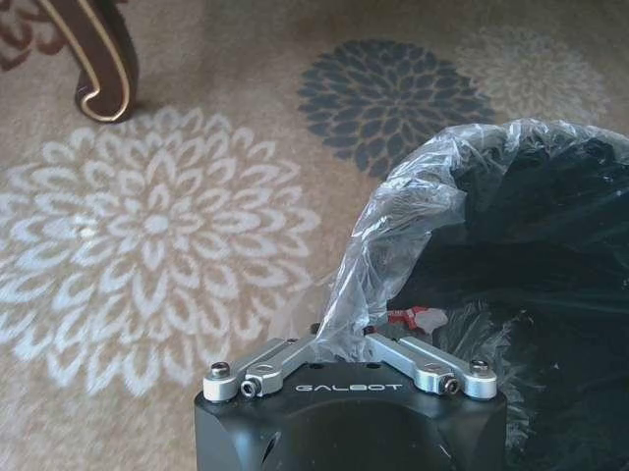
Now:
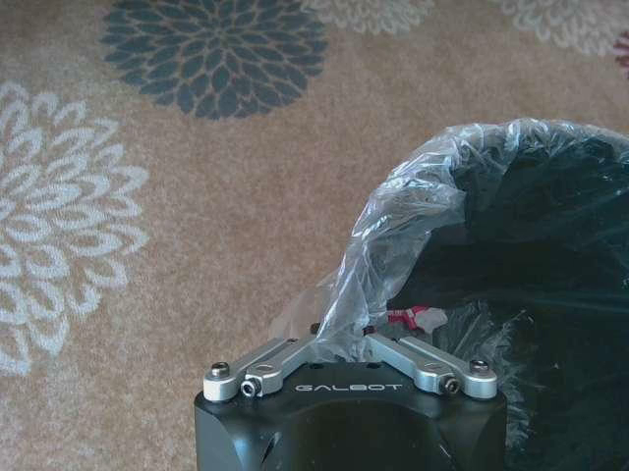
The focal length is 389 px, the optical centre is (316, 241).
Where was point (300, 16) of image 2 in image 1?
[474, 100]
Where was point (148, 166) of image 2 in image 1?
[321, 212]
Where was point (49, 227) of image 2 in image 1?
[228, 249]
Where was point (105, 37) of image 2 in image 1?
[301, 90]
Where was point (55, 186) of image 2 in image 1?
[239, 213]
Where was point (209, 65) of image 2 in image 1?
[387, 130]
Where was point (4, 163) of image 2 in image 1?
[201, 182]
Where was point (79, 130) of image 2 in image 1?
[266, 167]
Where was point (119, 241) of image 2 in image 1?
[285, 278]
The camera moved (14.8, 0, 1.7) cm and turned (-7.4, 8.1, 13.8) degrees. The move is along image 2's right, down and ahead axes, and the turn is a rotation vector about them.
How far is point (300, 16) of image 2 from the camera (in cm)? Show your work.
In image 1: (474, 100)
Lens distortion: small
Corrected for the turn = (474, 100) rotated by (7.4, -8.1, -13.8) degrees = (377, 19)
Shift in x = 377 - 300 = 77 px
Pixels from centre = 377 - 316 = 61 px
Depth = (focal length × move right - pixels from centre × move ahead) / shift = (389 × 14.8 - 61 × 1.7) / 77 = (5757.2 - 103.7) / 77 = 5653.5 / 77 = 73.4 cm
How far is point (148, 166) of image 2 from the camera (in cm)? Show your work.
In image 1: (321, 212)
Lens distortion: small
Corrected for the turn = (321, 212) rotated by (7.4, -8.1, -13.8) degrees = (252, 167)
Shift in x = 252 - 148 = 104 px
Pixels from centre = 252 - 316 = -64 px
Depth = (focal length × move right - pixels from centre × move ahead) / shift = (389 × 14.8 - (-64) × 1.7) / 104 = (5757.2 - (-108.8)) / 104 = 5866 / 104 = 56.4 cm
